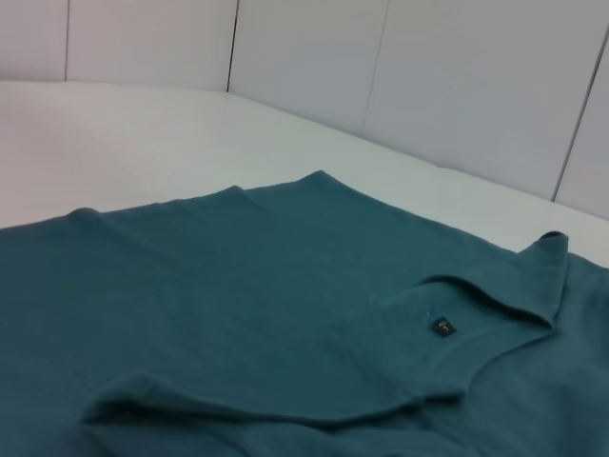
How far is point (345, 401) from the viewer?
1.051 feet

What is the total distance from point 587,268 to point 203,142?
543 millimetres

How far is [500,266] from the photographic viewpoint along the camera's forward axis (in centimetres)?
55.2

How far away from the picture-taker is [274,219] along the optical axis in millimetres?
587

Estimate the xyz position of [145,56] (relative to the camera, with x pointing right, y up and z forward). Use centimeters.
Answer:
(-31.6, 36.4, 120.6)

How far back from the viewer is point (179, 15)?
1.23 m

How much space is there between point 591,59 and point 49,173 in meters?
0.75

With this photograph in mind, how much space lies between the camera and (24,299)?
35.7 centimetres

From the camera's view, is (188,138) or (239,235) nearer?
(239,235)

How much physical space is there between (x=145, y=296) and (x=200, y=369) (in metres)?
0.08

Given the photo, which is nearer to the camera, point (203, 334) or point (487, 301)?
point (203, 334)

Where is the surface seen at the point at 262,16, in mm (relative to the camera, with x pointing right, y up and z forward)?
(-80, 477, 1287)

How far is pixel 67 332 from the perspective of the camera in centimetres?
33.3

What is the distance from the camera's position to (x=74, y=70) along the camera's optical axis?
111.1 centimetres

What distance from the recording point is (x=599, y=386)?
0.38 meters

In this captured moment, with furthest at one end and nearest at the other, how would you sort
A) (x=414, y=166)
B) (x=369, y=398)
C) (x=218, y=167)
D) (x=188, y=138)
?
(x=414, y=166), (x=188, y=138), (x=218, y=167), (x=369, y=398)

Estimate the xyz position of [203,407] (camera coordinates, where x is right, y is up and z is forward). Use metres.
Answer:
(-0.047, -0.087, 0.289)

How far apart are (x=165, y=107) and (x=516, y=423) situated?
0.89 m

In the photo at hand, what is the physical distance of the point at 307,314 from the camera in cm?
40.7

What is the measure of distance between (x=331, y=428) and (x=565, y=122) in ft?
2.48

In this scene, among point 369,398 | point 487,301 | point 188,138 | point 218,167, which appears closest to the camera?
point 369,398

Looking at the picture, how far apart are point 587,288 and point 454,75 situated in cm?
56.7

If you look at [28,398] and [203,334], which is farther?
[203,334]
